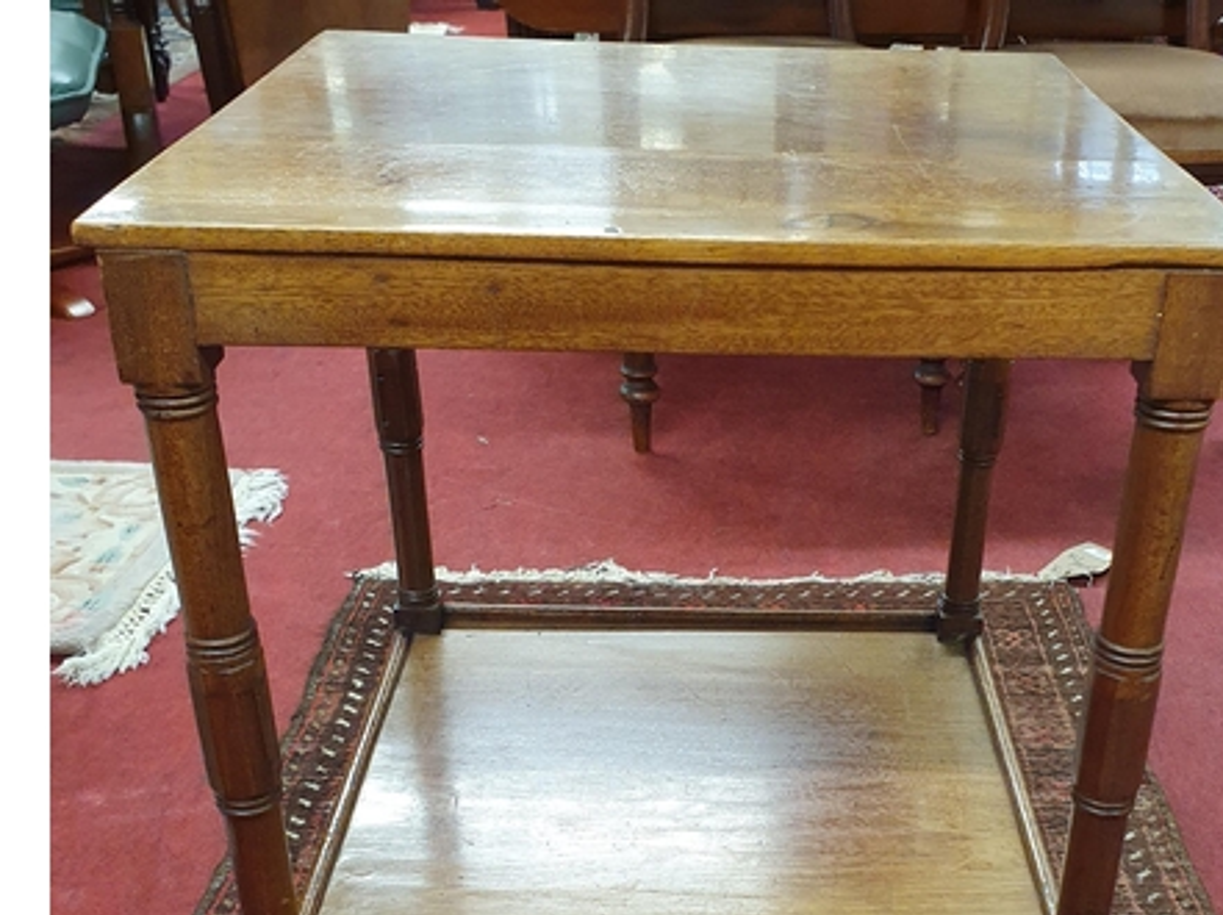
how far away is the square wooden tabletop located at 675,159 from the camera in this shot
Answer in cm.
about 112.3 centimetres
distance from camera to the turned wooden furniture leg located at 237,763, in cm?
about 109.5 centimetres
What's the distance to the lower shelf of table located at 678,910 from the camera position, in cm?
about 129.2 centimetres
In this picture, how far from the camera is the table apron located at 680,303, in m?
about 1.017 metres
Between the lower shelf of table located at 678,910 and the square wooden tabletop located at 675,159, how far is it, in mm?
about 431 millimetres
